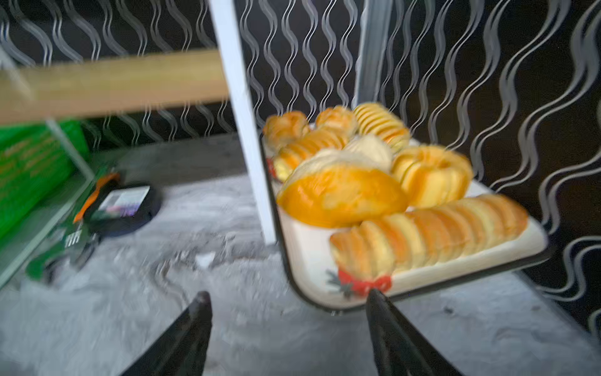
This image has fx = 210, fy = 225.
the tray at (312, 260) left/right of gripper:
right
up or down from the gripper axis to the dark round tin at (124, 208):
down
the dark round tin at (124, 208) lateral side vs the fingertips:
left
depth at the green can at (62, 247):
9.3 in
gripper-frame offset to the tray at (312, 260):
right: 1.0 in, then down: 2.8 in, then forward: 3.6 in
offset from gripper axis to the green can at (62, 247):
left: 10.0 in, then down: 3.1 in
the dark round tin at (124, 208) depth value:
10.4 in
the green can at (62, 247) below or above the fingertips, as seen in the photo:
above
